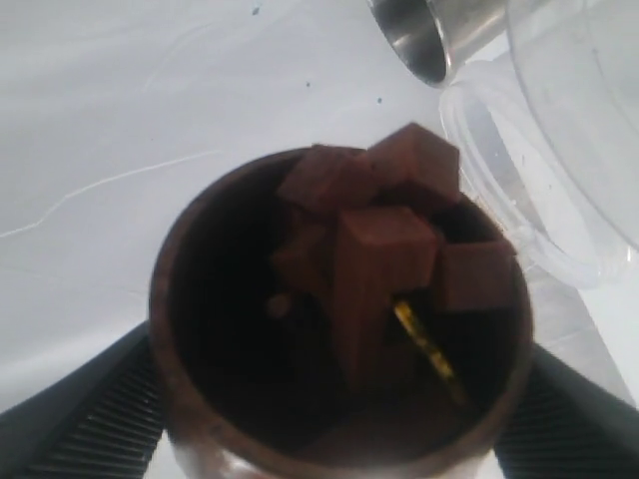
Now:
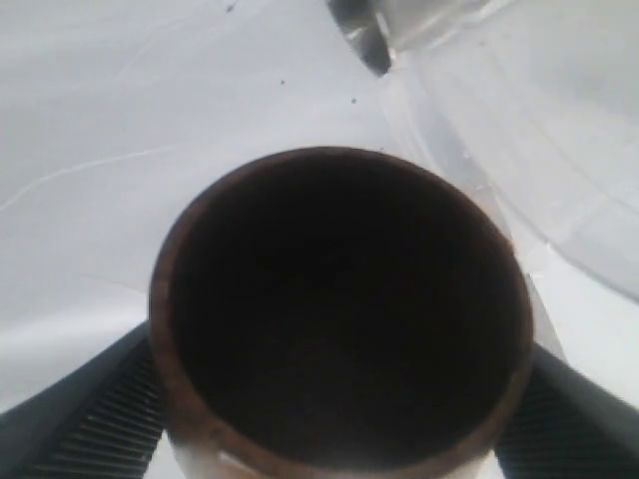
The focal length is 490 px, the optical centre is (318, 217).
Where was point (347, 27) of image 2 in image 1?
[393, 32]
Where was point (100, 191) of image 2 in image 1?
[130, 203]
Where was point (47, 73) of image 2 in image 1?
[74, 89]
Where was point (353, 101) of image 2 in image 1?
[379, 100]
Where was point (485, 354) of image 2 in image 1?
on the gripper
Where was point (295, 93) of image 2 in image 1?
[319, 96]
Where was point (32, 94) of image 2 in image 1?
[60, 110]
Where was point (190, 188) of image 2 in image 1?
hidden
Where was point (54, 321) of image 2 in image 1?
[90, 334]
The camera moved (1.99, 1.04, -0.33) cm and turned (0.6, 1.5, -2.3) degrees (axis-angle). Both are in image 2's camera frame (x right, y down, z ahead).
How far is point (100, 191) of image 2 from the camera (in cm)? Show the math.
In image 1: (130, 203)
Lens distortion: small
With the camera's turn undone = (130, 203) rotated by (-0.6, -1.5, 2.3) degrees = (116, 200)
Disparity in x = 116 - 100 = 16 px
Pixels from centre = 116 - 318 = -202 px
Depth = (focal length × move right - pixels from centre × move ahead) / disparity = (490 × 1.99 - (-202) × (-0.33)) / 16 = (975.1 - 66.66) / 16 = 908.44 / 16 = 56.8 cm
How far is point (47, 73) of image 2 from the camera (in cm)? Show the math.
In image 1: (74, 89)
Lens distortion: small
With the camera's turn undone = (74, 89) rotated by (-0.6, -1.5, 2.3) degrees = (64, 83)
Disparity in x = 64 - 47 = 17 px
Pixels from centre = 64 - 318 = -254 px
Depth = (focal length × move right - pixels from centre × move ahead) / disparity = (490 × 1.99 - (-254) × (-0.33)) / 17 = (975.1 - 83.82) / 17 = 891.28 / 17 = 52.4 cm
